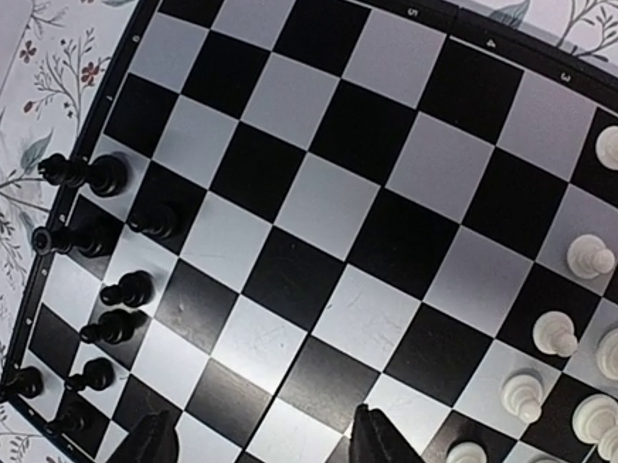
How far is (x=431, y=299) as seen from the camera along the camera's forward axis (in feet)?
0.57

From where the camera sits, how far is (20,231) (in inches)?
9.66

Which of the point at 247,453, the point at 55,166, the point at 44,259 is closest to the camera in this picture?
the point at 55,166

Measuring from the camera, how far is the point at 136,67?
20.3 cm

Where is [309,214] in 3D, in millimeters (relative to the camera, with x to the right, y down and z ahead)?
(0, -7, 186)

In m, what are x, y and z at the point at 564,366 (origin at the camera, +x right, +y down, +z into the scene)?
(0.098, 0.052, 0.163)

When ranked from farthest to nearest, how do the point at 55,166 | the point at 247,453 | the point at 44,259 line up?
1. the point at 44,259
2. the point at 247,453
3. the point at 55,166

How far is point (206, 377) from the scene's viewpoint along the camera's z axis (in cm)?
19.9

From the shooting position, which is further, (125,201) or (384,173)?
(125,201)

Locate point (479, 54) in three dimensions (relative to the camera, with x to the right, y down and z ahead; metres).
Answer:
(0.066, -0.065, 0.167)

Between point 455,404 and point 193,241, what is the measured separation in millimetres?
125

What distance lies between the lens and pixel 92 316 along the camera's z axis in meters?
0.21

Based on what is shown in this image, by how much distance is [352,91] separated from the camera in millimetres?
180

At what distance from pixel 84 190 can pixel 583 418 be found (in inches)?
9.29

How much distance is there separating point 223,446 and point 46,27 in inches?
9.80

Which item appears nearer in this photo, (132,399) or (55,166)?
(55,166)

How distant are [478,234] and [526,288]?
2.7cm

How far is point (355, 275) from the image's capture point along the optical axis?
0.598 ft

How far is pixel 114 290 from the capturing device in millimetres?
188

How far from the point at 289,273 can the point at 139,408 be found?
101mm

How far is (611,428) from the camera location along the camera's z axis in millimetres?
138

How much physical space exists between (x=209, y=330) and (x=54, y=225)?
3.85 inches
